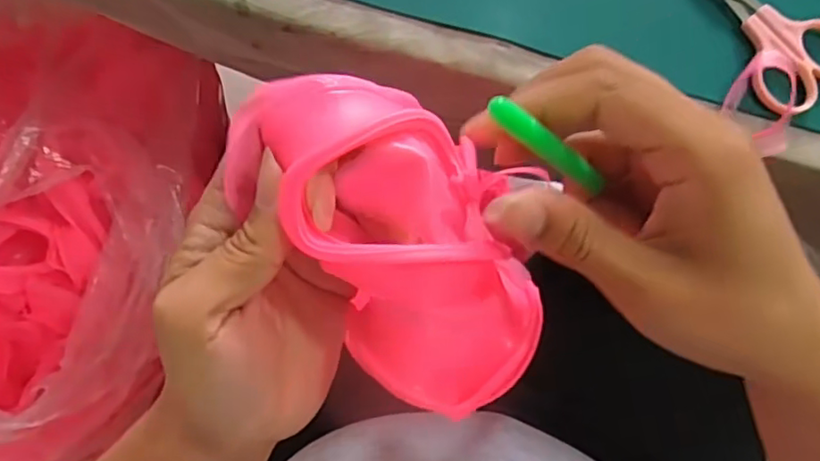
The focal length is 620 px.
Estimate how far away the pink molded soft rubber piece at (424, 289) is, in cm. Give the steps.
Endpoints: (389, 86), (391, 393)
True size ≈ 10.8 cm
Apparent size = √((391 − 389)² + (393 − 86)²) = 307 px
Distance = focal length × true size ÷ apparent size = 620 × 10.8 ÷ 307 = 21.8 cm
